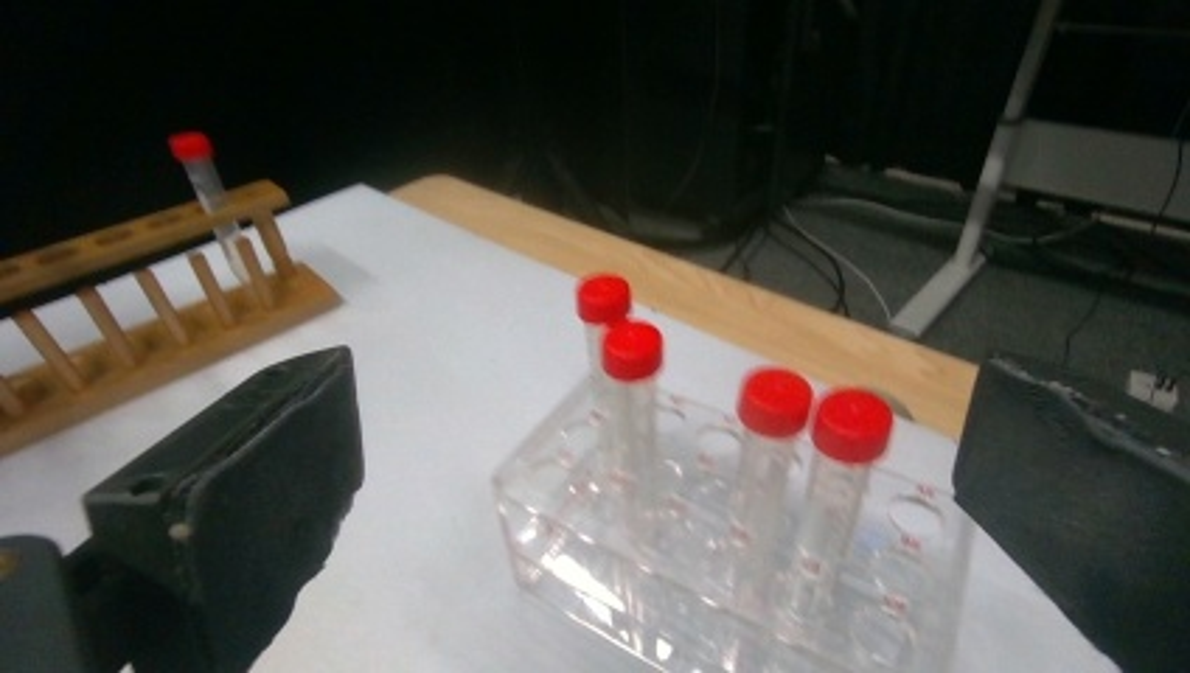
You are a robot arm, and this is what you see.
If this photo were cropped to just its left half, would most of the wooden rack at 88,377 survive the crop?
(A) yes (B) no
(A) yes
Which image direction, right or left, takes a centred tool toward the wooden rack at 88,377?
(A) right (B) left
(B) left
